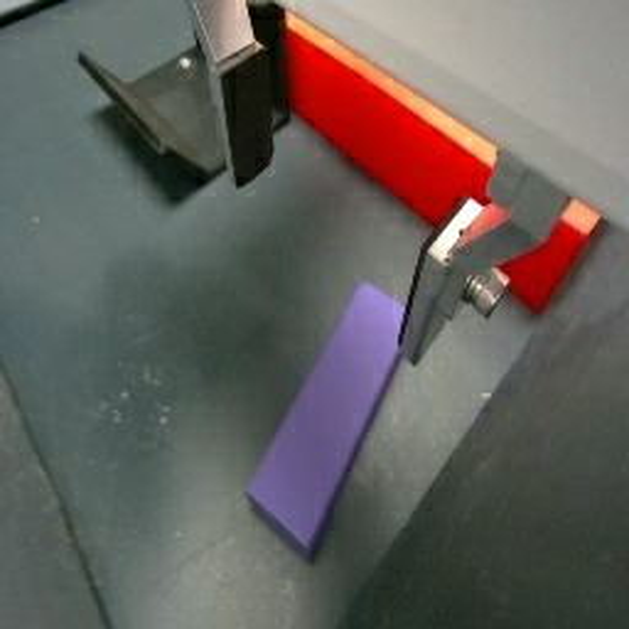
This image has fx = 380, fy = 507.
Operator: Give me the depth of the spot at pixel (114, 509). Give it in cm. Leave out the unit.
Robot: 17.3
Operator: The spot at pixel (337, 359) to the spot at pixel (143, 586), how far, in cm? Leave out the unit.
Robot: 11.1
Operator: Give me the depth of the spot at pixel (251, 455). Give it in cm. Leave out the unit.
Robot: 18.4
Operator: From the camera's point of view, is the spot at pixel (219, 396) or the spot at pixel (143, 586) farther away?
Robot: spot at pixel (219, 396)
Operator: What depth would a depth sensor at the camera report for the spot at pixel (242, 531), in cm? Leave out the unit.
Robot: 16.9
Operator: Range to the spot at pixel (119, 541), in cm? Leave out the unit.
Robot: 16.7
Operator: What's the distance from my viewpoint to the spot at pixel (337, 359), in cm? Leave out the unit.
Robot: 18.3
